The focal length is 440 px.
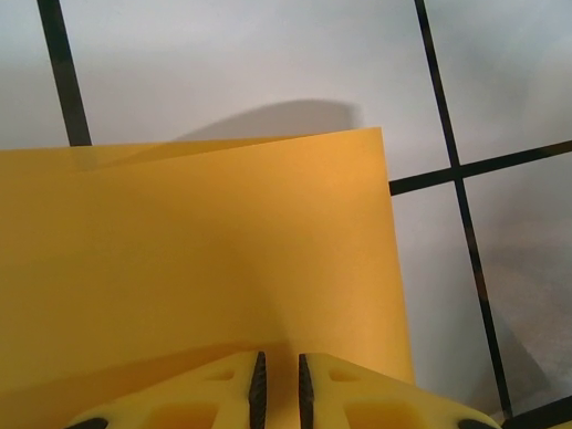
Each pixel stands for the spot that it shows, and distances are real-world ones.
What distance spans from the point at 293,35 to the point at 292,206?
0.043 m

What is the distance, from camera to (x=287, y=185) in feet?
0.333

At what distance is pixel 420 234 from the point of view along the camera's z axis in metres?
0.123

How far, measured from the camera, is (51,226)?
0.078 m

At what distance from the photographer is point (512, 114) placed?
14.6 cm

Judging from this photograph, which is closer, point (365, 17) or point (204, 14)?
point (204, 14)

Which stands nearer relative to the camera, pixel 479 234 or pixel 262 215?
pixel 262 215

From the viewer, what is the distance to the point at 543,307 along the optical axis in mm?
145

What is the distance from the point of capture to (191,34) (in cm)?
9.6

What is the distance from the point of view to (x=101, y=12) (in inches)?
3.45

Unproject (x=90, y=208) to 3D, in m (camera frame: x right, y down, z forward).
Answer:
(-0.037, -0.001, 0.081)

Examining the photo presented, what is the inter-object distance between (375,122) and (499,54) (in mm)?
61

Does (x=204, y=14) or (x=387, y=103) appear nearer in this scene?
(x=204, y=14)

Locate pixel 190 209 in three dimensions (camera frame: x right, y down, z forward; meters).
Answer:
(-0.020, -0.001, 0.090)

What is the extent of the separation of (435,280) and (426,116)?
0.155 ft

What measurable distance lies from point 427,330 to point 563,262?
0.067 m

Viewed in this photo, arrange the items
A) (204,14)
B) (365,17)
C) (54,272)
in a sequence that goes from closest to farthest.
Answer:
(54,272)
(204,14)
(365,17)

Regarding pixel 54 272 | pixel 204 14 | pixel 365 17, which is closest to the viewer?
pixel 54 272

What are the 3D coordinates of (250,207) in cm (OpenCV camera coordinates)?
(-0.8, -0.2, 9.7)

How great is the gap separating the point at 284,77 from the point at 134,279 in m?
0.059

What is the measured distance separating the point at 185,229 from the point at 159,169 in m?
0.013

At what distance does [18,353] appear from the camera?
2.94 inches

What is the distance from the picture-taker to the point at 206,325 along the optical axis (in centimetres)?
9.1
